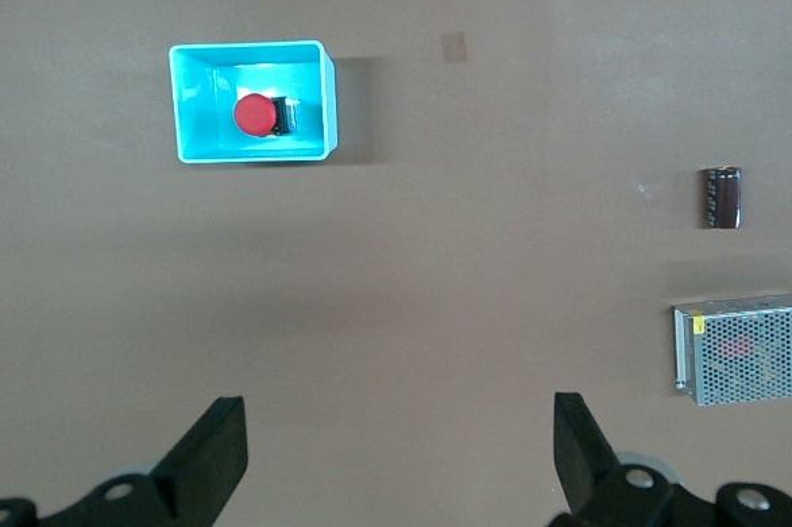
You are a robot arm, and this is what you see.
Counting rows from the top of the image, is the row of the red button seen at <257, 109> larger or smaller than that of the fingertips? smaller
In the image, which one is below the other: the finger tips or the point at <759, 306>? the finger tips
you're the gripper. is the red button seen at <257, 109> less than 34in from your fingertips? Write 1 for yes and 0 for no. 1
